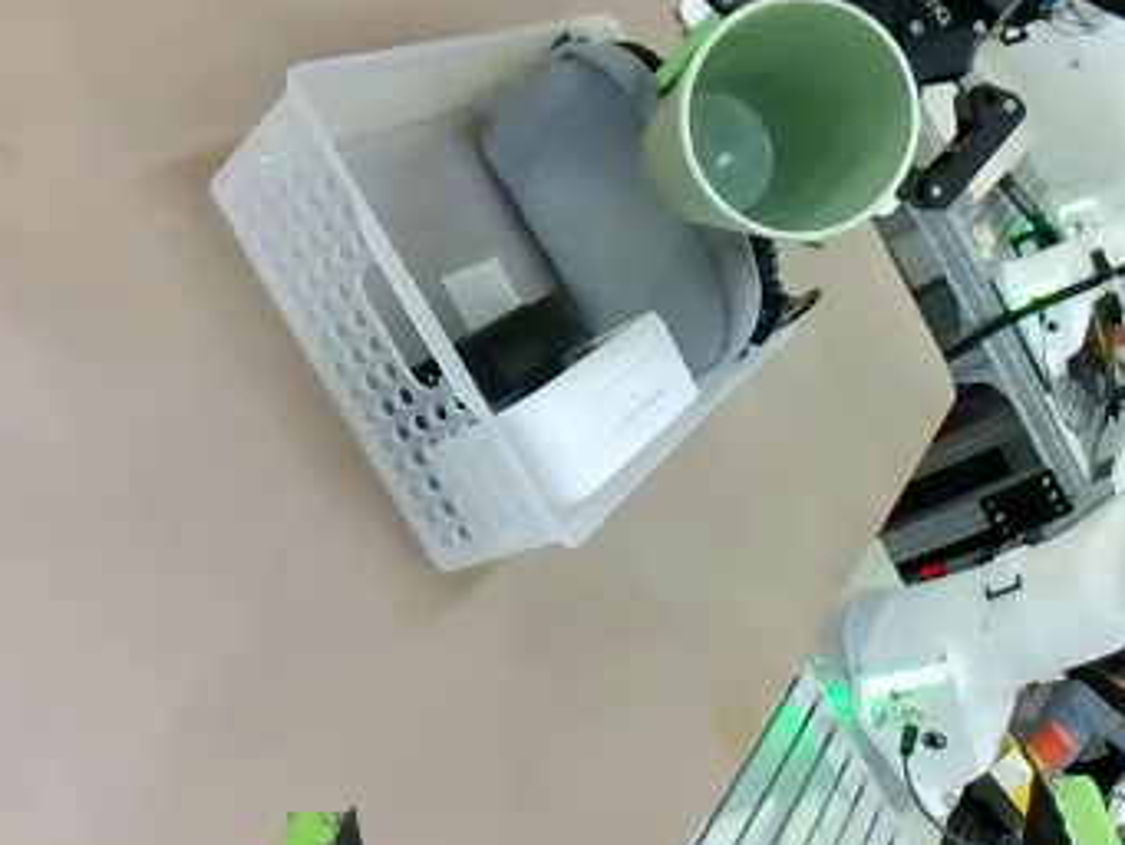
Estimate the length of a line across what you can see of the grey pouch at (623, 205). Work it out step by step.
Real size ≈ 17.9 cm
Opposite edges: (541, 71), (721, 364)
Size in pixels = √((721 - 541)² + (364 - 71)²) = 344 px
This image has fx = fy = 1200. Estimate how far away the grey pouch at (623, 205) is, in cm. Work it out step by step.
Distance from the camera = focal length × real size / size in pixels = 1200 × 17.9 / 344 = 62.4 cm
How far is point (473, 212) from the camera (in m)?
0.604
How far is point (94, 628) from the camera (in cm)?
36.5
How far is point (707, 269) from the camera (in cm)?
60.5
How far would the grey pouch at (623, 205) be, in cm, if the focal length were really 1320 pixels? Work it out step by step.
Distance from the camera = focal length × real size / size in pixels = 1320 × 17.9 / 344 = 68.7 cm
